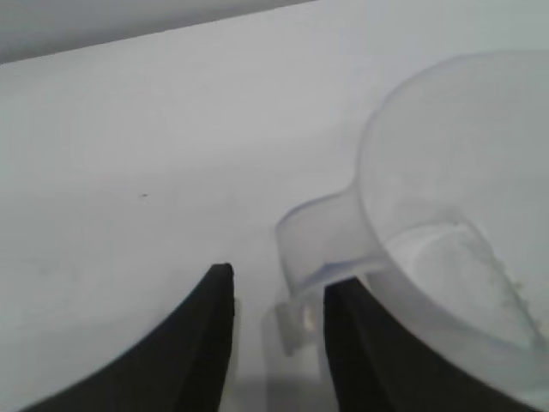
Along the viewing direction, how far away is the point at <253, 219> in centimeters? 17.4 cm
Report the point-to-point distance between the point at <253, 219> and the point at <19, 379>. (in centimeters) 9.4 cm
How far does the camera sit from the point at <155, 202> in centimeters? 18.2 cm
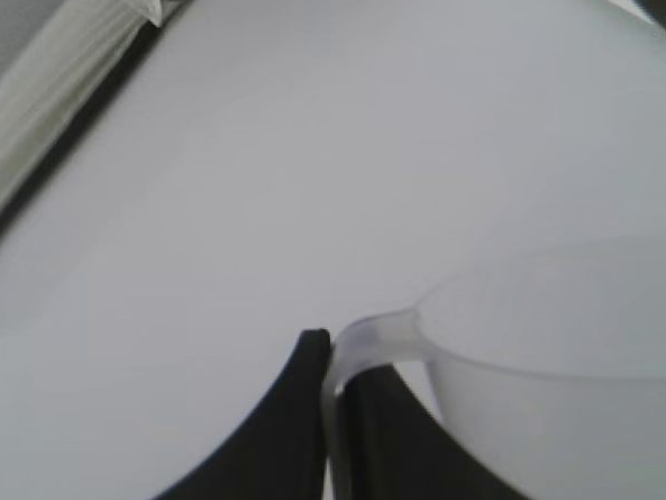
Along the viewing direction, how far away is the point at <439, 472> in centimeters? 7.2 cm
Report the point-to-point distance between the point at <447, 498> and the point at <380, 435>. (in centimeters) 1.7 cm
How far does the camera sit from the point at <447, 498> in centimeters? 6.6 cm
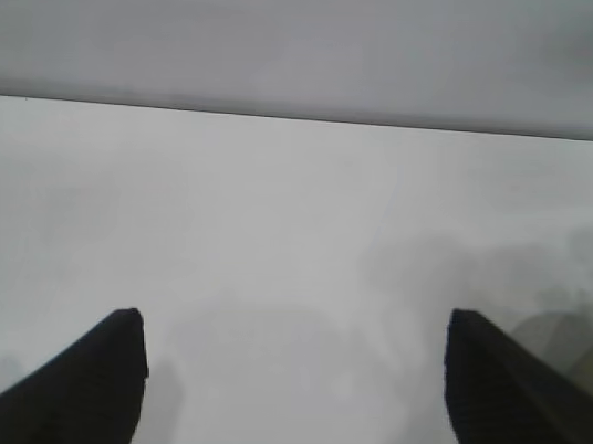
Along the viewing direction, how far away is the point at <20, 133> in centimeters? 28.3 cm
Report the point-to-point distance between the point at <129, 117> and the point at <263, 179>. (in centimeters) 8.5 cm
How far does the camera sit from the point at <446, 196> in centimeters? 42.6 cm
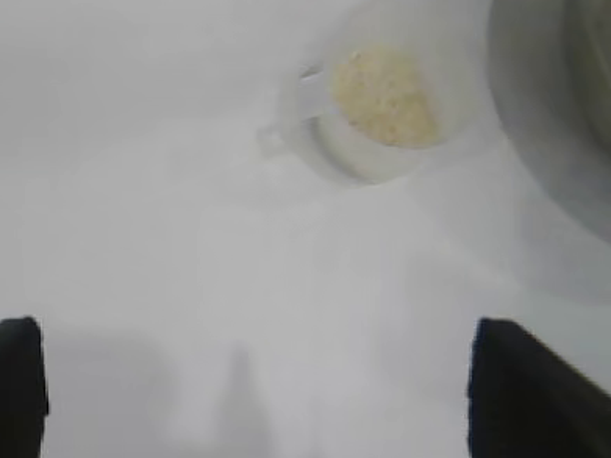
Along the viewing direction, how far away is the point at <314, 77> in centimeters? 40.4 cm
Report the point-to-point distance between the point at <136, 441> and the point at <525, 210>. (in centimeters) 21.5 cm
How far does the camera sit from the point at <136, 441> in centimeters? 36.1 cm
